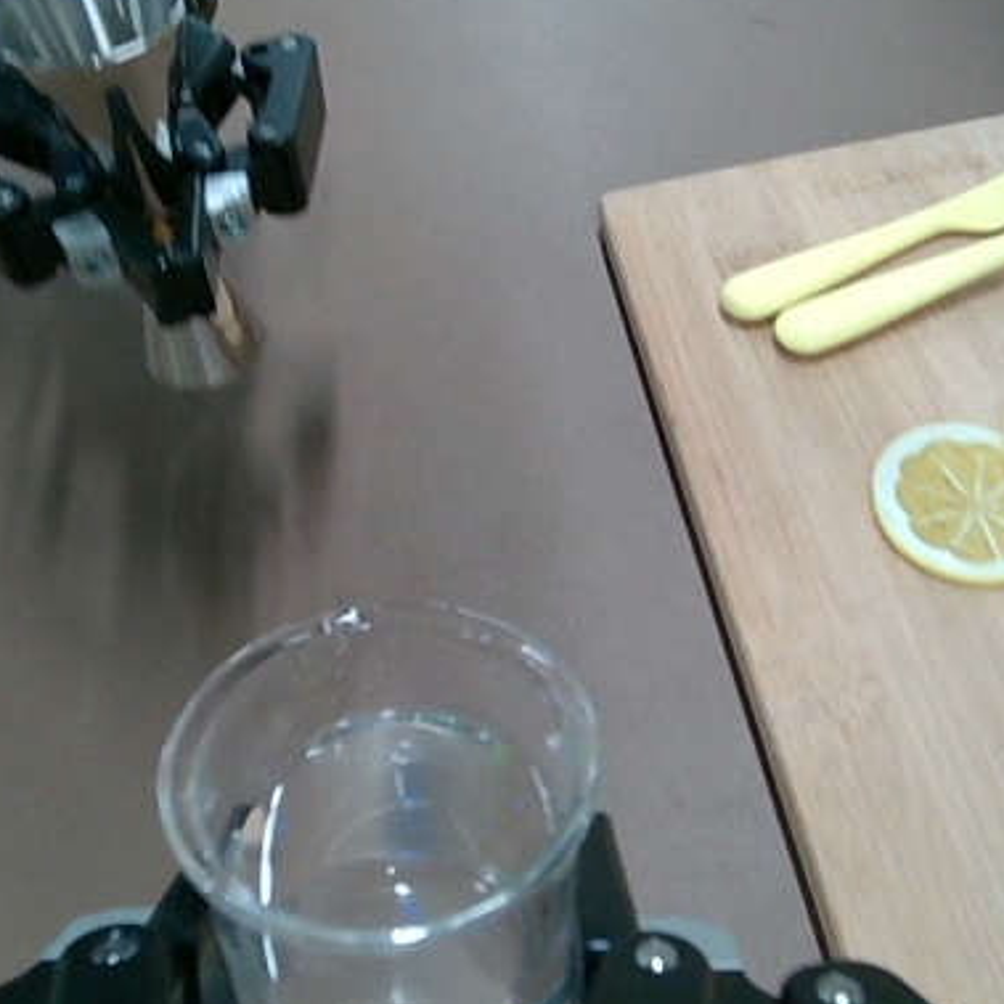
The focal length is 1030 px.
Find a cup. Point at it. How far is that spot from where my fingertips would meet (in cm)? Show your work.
Where the fingertips would meet: at (417, 868), depth ≈ 16.4 cm
Cup: at (377, 788), depth ≈ 16.5 cm
Forward = object depth − fingertip depth = 16.5 − 16.4 = 0.1 cm
Right of the fingertips ≈ -0.7 cm
Down from the fingertips ≈ -1.3 cm
Straight-line distance = √(forward² + right² + down²) = √(0.1² + (-0.7)² + (-1.3)²) = 1.5 cm
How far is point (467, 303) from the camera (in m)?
0.424
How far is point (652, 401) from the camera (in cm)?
38.3
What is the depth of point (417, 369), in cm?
40.6
